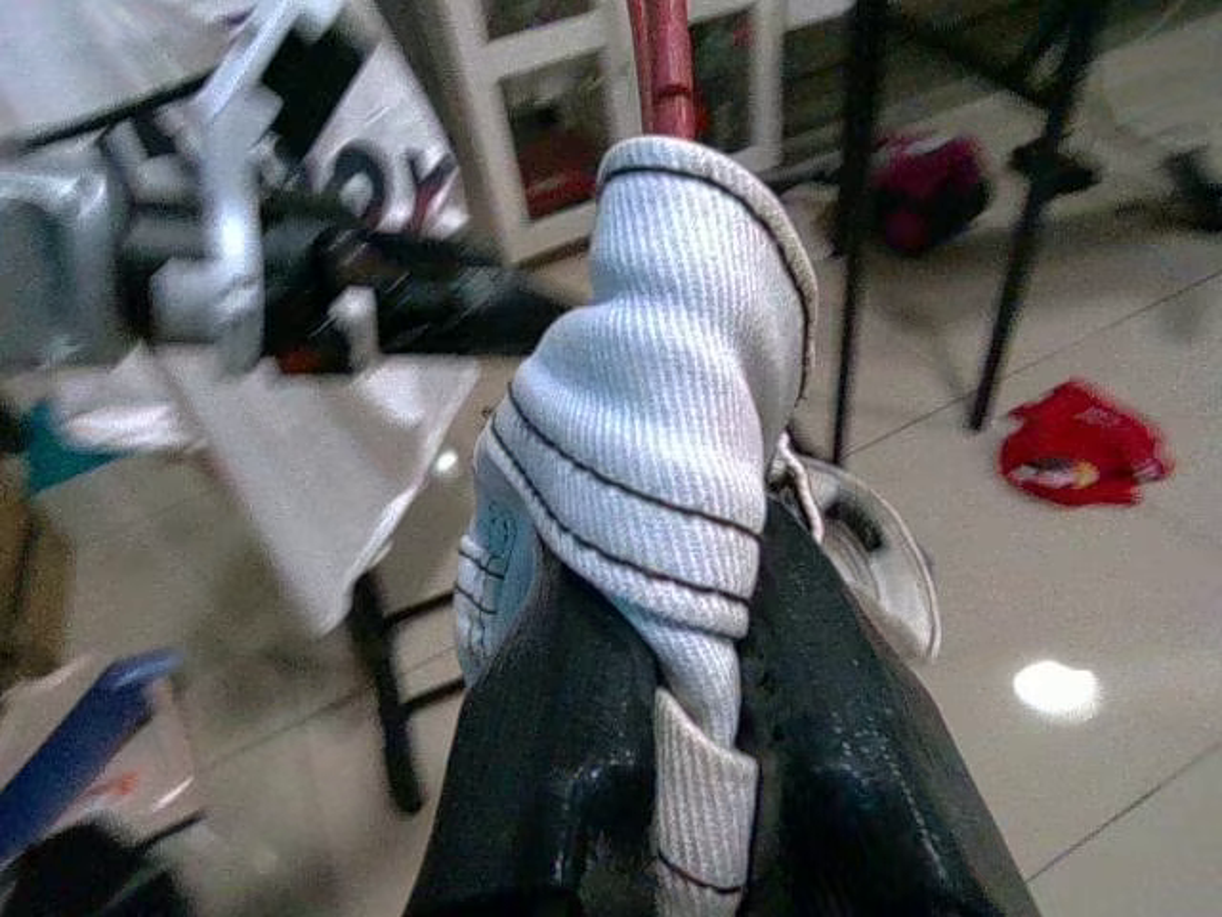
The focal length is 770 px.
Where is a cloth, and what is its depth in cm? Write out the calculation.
Position in the image: (1079, 449)
Edges: (1013, 411), (1137, 487)
Size in the image = √((1137 - 1013)² + (487 - 411)²) = 145 px
Real size ≈ 19.5 cm
Distance = focal length × real size / size in the image = 770 × 19.5 / 145 = 103.6 cm
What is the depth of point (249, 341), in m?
0.24
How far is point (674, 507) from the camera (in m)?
0.06
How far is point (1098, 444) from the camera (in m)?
1.06
